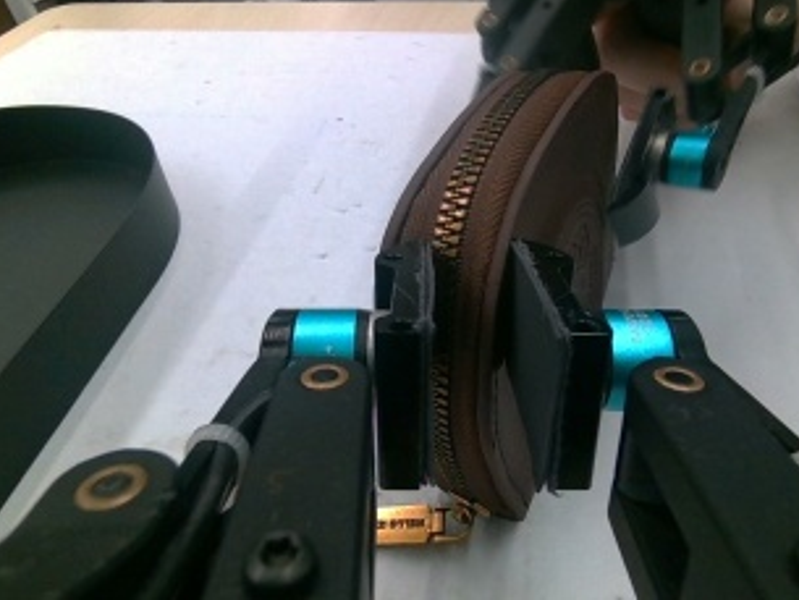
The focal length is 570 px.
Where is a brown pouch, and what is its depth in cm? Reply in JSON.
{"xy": [509, 184], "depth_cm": 10.5}
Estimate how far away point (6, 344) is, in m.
0.197
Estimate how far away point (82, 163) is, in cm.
26.8
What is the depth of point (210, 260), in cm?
22.4
